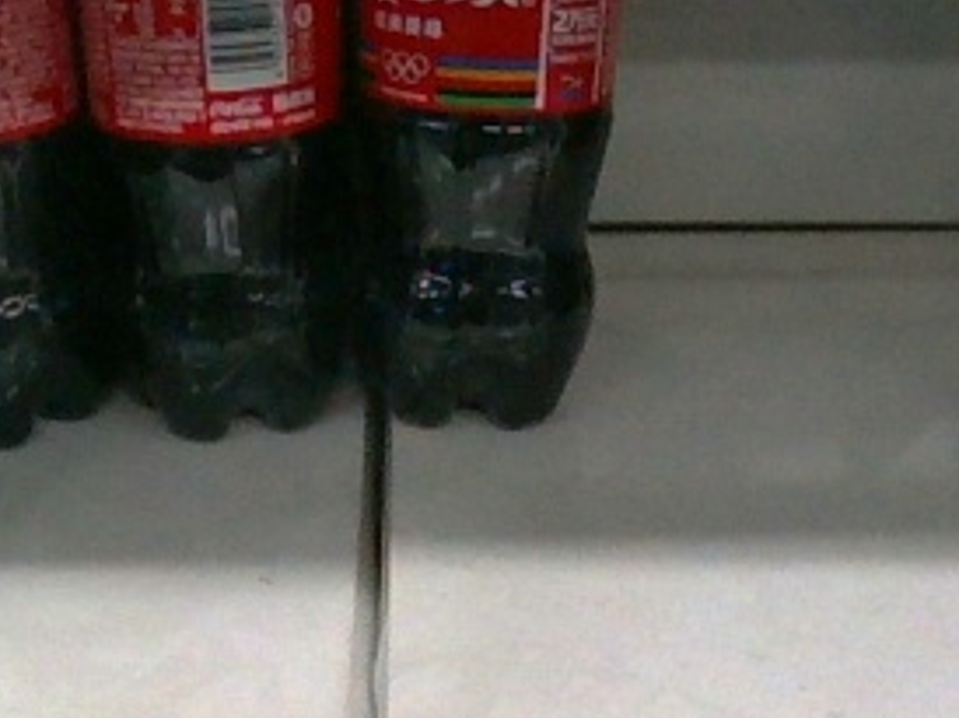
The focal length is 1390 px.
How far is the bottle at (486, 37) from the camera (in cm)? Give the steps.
True size ≈ 7.3 cm
Edges: (360, 34), (612, 40)
Size in pixels = √((612 − 360)² + (40 − 34)²) = 252 px
Depth = focal length × true size / size in pixels = 1390 × 7.3 / 252 = 40.3 cm
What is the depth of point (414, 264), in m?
0.433
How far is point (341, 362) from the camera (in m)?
0.476
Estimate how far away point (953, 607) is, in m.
0.370
